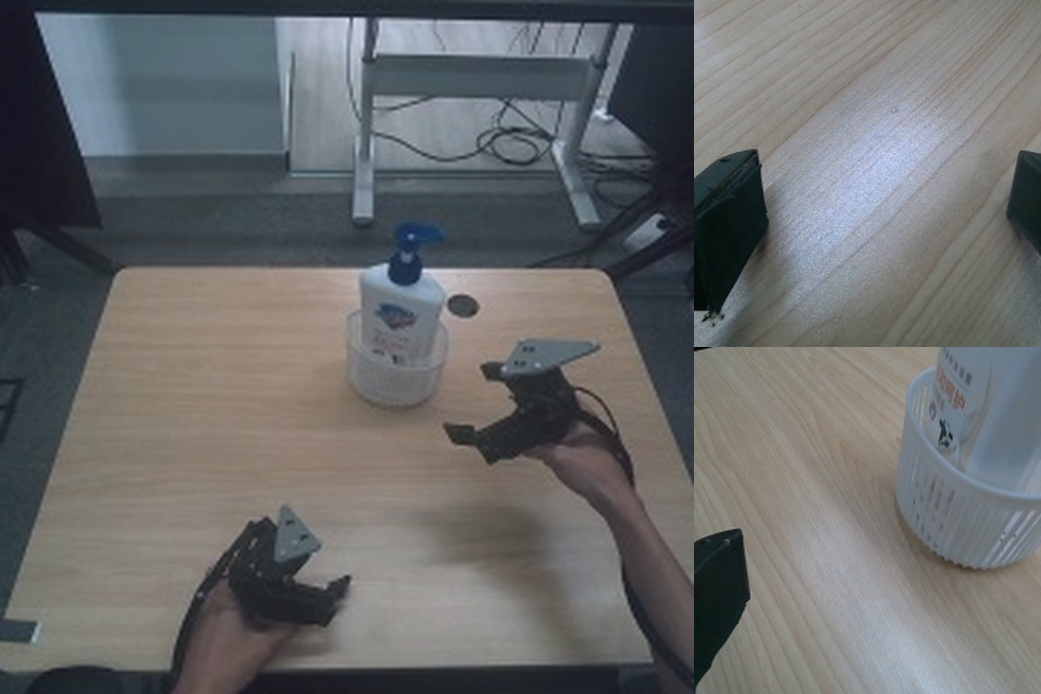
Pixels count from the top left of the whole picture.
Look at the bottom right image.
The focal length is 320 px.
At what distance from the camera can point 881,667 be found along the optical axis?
0.622 feet

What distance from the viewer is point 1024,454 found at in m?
0.155

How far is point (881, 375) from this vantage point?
0.416m

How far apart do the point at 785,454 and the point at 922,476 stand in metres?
0.170

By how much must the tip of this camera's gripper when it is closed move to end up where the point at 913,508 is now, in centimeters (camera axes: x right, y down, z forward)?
(2.2, -1.5, 11.5)

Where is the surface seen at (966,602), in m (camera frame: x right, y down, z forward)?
(0.068, 0.056, 0.216)

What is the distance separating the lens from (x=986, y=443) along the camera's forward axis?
0.508 ft

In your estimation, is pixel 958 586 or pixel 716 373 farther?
pixel 716 373

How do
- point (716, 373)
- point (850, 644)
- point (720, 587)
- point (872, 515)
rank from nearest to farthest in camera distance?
point (720, 587) < point (850, 644) < point (872, 515) < point (716, 373)

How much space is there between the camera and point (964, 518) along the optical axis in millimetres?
185

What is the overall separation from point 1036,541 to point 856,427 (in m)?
0.219

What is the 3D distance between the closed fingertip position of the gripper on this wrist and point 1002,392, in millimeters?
83

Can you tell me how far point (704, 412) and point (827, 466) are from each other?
17.3cm

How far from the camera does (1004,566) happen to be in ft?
0.735

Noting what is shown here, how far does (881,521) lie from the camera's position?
260mm

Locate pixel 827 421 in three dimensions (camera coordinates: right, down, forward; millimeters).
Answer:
(-44, -110, 348)

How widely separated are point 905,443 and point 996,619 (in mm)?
133

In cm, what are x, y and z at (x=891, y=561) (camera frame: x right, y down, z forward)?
(1.8, 3.1, 23.6)

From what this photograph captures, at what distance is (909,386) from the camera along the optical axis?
213 mm

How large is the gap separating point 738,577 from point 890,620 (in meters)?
0.144

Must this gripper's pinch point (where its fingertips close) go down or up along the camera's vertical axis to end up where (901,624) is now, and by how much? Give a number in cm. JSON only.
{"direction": "down", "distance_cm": 6.2}

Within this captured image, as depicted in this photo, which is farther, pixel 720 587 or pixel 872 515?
pixel 872 515

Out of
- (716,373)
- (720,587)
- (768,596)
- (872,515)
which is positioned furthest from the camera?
(716,373)

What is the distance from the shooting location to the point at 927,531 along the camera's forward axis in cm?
22.4

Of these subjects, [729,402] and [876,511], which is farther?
[729,402]

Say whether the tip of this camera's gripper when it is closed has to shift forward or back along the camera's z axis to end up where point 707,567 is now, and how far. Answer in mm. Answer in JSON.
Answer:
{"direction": "back", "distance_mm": 43}

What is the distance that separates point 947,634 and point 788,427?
0.860 ft
